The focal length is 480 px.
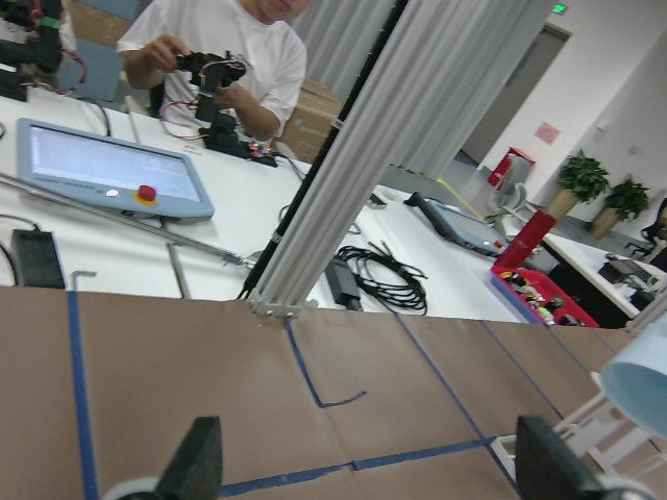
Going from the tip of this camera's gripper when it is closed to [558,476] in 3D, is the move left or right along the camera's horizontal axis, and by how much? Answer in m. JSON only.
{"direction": "right", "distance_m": 0.042}

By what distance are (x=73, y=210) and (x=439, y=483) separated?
1.890ft

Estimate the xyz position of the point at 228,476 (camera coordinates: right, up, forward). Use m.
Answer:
(-0.091, -0.191, 0.412)

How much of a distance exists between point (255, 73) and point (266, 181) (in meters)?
0.294

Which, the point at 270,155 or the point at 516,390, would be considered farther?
the point at 270,155

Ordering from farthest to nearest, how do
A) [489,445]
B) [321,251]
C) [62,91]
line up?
1. [62,91]
2. [489,445]
3. [321,251]

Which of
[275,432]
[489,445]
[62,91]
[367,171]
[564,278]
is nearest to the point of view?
[275,432]

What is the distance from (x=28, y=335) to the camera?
0.415 m

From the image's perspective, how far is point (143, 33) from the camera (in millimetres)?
1066

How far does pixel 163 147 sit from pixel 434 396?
2.151ft

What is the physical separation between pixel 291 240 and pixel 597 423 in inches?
16.96

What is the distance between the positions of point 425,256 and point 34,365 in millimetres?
868

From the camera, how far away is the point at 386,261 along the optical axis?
3.224 ft

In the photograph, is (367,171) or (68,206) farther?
(68,206)

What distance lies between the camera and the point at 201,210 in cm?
78.2

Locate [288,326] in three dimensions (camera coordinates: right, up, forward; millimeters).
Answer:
(-59, -91, 592)

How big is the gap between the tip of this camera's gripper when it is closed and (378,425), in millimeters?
411

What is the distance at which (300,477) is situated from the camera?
1.462ft

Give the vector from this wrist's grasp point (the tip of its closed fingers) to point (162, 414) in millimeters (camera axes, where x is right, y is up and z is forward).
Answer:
(-165, -85, 264)

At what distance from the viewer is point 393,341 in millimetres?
681

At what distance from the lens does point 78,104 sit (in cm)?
85.8

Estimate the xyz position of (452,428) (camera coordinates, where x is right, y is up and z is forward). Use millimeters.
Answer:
(146, -222, 607)

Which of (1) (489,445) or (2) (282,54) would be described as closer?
(1) (489,445)

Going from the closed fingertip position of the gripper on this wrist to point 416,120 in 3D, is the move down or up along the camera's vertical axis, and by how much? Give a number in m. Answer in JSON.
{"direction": "up", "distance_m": 0.189}

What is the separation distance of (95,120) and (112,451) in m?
0.654

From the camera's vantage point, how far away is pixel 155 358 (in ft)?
1.516

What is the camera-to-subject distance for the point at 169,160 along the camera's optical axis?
84.2cm
